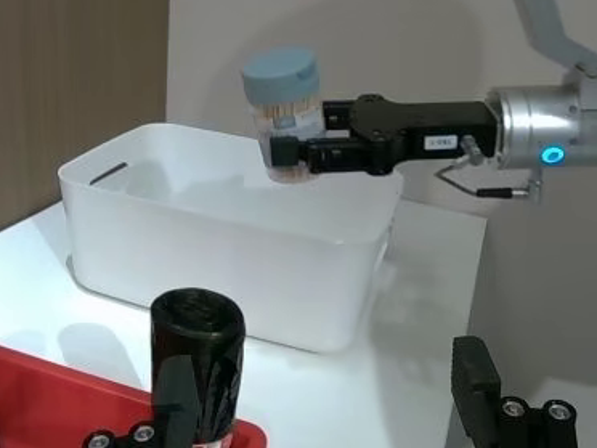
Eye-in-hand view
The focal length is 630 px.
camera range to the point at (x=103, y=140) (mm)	819
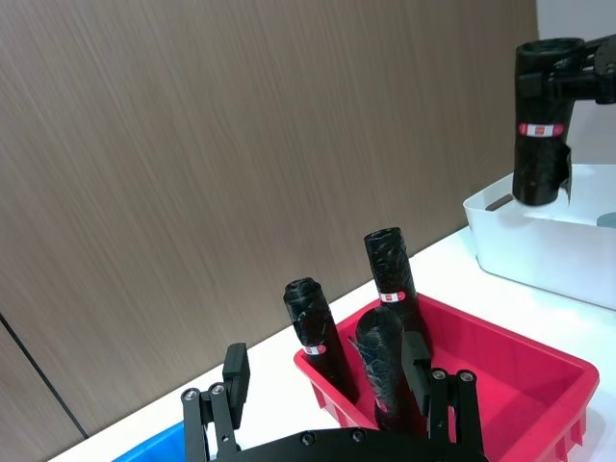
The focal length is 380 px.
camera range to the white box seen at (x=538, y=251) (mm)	486
